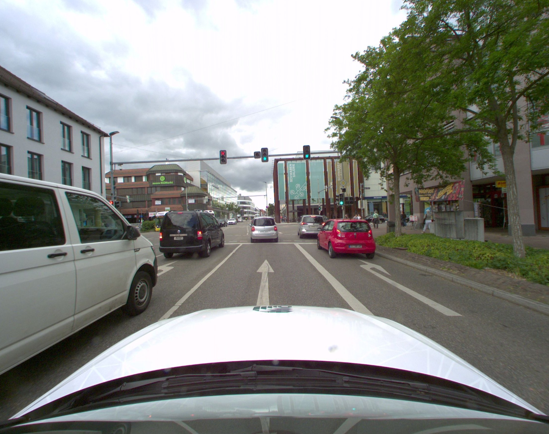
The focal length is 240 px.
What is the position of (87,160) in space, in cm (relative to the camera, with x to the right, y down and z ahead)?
(-1721, -510, 2146)

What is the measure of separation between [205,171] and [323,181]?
4225 cm

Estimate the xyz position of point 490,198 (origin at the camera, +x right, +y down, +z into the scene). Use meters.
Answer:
(15.91, -1.38, 17.93)

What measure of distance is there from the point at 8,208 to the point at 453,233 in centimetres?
1242

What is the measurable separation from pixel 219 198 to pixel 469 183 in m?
40.2

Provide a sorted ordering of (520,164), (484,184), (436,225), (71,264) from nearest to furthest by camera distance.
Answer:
(71,264)
(436,225)
(520,164)
(484,184)

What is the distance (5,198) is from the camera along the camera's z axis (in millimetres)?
2421

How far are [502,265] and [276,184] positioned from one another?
4261 centimetres

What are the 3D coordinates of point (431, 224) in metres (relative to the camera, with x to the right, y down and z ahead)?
(7.26, 0.35, 11.20)

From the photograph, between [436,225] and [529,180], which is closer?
[436,225]

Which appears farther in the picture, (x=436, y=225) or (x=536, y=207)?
(x=536, y=207)

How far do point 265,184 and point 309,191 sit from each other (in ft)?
28.8

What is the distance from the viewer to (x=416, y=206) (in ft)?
65.8

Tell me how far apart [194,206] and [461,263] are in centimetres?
5374

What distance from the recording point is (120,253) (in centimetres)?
328

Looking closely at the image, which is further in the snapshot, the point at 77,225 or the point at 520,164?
the point at 520,164

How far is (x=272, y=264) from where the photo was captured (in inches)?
305

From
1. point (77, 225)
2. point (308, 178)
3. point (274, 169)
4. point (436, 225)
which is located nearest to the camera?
point (77, 225)

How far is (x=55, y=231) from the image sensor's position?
2470mm

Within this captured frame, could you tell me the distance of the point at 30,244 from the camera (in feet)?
6.76

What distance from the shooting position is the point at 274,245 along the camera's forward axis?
1308cm

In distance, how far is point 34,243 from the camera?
2137 mm

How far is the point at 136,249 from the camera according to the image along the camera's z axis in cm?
370
